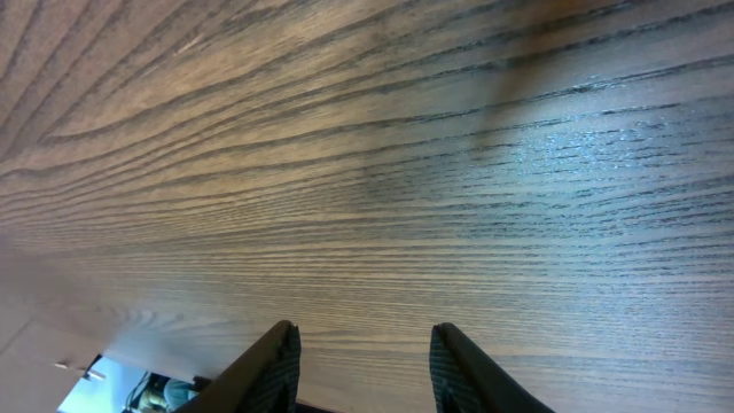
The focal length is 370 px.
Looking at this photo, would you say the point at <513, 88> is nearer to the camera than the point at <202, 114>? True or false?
True
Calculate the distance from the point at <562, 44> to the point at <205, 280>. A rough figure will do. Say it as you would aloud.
Two hundred twenty-eight millimetres
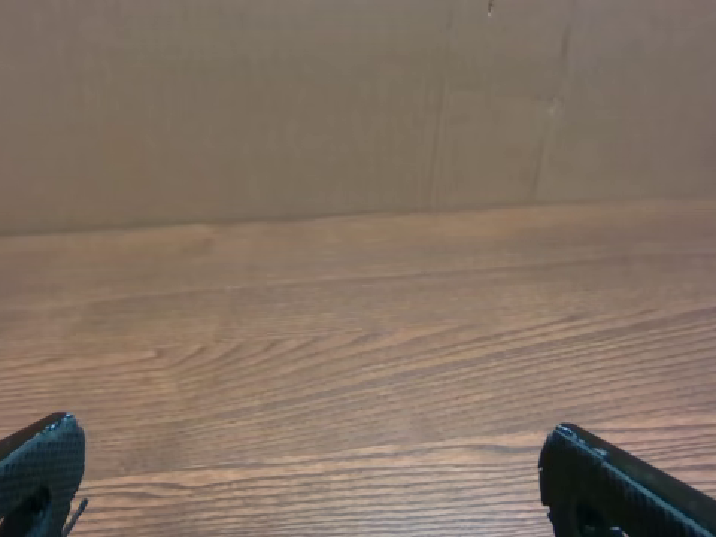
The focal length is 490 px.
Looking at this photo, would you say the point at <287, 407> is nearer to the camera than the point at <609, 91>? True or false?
True
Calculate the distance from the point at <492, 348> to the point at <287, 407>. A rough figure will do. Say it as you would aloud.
One hundred seventy-seven millimetres
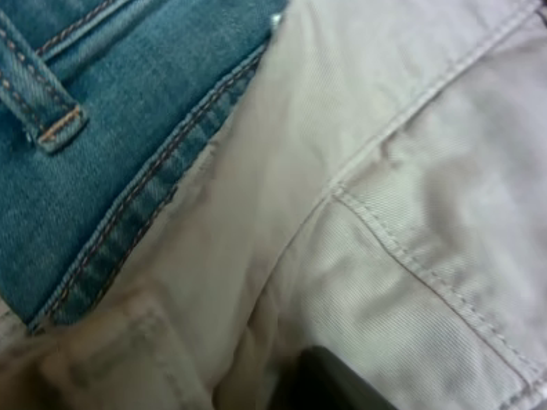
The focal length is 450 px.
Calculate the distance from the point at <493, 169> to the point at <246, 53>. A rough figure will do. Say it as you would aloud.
Sixty-two millimetres
